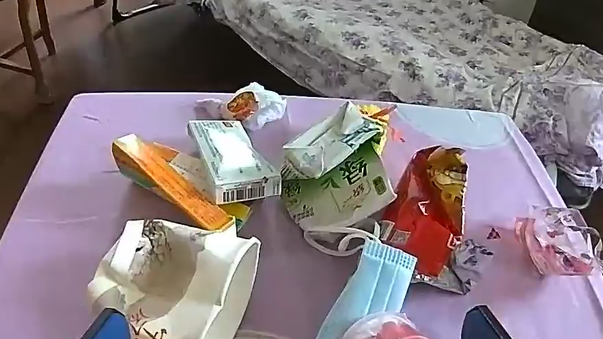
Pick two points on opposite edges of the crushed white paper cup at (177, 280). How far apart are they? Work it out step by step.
True size ~ 8.6 cm
Endpoints: (118, 239), (240, 323)
Size in the image = sqrt((240 - 118)**2 + (323 - 239)**2) = 148 px
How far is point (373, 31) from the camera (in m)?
0.905
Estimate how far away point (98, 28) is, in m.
1.609
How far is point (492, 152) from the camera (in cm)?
39.0
